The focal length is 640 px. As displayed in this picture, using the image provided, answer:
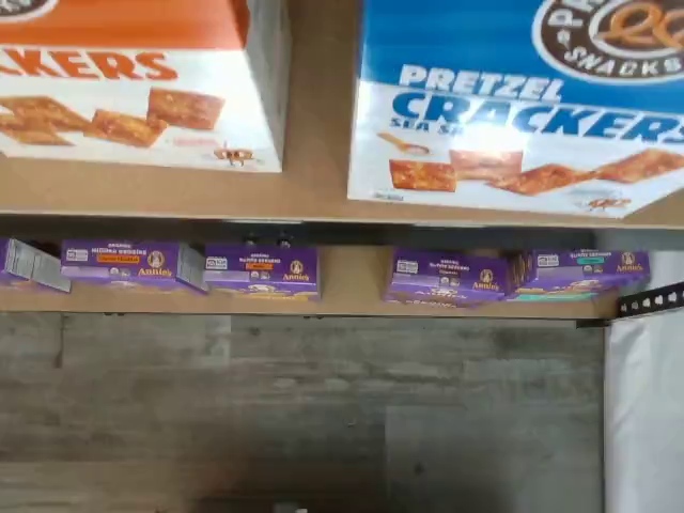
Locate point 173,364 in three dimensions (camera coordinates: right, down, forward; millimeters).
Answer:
(-282, 154, 1026)

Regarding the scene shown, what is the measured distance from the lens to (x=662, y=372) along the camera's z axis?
3.245 feet

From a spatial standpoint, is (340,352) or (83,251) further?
(340,352)

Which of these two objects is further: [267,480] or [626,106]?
[267,480]

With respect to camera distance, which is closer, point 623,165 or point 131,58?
point 131,58

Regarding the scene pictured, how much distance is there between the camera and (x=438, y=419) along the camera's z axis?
101.8 cm

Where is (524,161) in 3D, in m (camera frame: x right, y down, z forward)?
(0.068, -0.042, 0.255)

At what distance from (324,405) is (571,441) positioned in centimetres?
39.1

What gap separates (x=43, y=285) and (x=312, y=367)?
40.9 cm

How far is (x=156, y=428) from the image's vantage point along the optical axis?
39.79 inches

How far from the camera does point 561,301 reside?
0.990 m

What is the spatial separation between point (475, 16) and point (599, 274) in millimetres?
691

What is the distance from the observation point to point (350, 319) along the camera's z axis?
1.039 m

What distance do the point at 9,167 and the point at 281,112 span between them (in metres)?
0.142

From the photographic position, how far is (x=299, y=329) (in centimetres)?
103.6

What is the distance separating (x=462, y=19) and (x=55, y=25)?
11.6cm

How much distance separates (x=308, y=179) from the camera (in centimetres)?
32.7

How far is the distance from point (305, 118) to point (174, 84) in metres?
0.113

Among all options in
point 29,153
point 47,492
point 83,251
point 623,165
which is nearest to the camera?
point 623,165

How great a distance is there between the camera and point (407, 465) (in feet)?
3.303

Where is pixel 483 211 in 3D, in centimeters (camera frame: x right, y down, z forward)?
(6.7, -2.9, 32.6)

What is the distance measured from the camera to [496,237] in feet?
1.178

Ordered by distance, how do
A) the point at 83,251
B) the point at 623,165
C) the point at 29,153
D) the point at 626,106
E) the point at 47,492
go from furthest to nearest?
the point at 47,492 → the point at 83,251 → the point at 29,153 → the point at 623,165 → the point at 626,106
